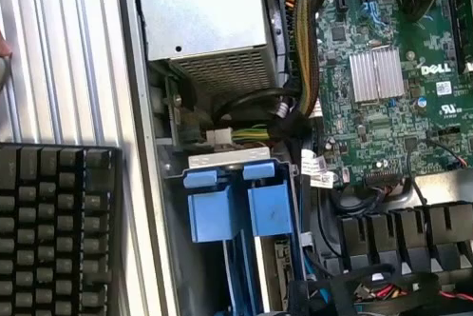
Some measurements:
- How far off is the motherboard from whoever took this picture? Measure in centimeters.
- 33.2 cm
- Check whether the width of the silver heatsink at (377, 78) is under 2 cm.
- No
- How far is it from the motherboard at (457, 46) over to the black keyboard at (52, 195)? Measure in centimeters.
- 38.7 cm
